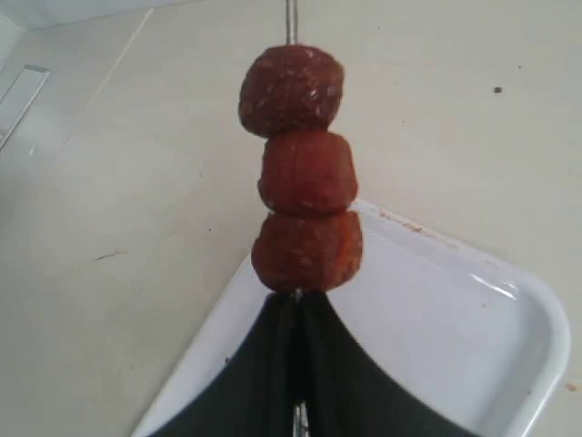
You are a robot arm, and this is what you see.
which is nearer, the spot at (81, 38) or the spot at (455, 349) the spot at (455, 349)
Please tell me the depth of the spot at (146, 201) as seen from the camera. 0.468 metres
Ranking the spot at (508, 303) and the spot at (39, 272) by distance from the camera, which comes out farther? the spot at (39, 272)
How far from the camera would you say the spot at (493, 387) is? 0.192 metres
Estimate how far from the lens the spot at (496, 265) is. 0.207 metres
